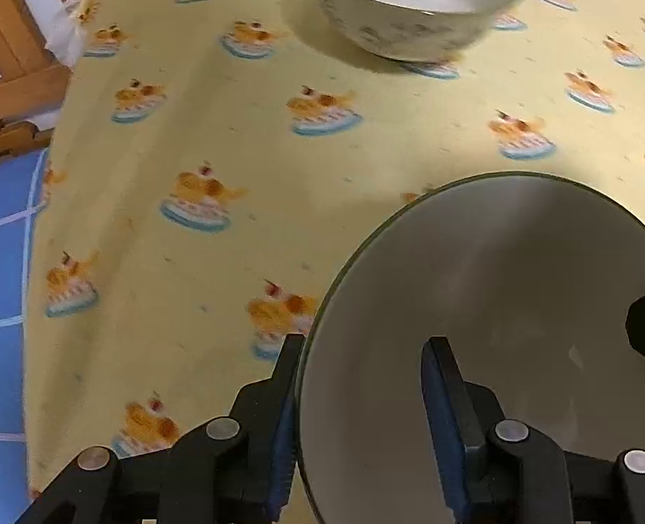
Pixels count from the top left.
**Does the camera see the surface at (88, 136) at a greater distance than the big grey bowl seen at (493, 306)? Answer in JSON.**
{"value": true}

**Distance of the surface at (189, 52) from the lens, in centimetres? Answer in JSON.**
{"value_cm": 24.9}

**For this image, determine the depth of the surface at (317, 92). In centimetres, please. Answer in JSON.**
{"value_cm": 23.6}

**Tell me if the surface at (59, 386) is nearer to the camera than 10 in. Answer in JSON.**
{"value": true}

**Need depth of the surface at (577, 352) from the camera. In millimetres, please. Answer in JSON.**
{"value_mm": 128}

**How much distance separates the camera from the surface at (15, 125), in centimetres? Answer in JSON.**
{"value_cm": 59.1}

